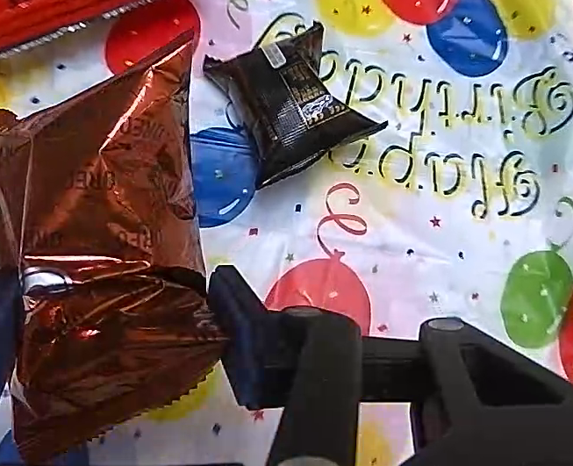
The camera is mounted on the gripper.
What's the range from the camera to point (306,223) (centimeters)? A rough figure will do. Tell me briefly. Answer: 27 centimeters from the camera.
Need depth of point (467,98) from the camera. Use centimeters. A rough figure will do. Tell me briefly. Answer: Point (467,98) sits about 29 centimeters away.
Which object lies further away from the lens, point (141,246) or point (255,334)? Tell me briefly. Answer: Point (141,246) is further.
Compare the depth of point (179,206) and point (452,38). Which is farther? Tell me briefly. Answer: Point (452,38), by depth.
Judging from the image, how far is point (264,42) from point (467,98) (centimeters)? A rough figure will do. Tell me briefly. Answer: Estimated: 10 centimeters.
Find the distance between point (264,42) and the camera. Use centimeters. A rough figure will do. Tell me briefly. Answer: I'd say 29 centimeters.
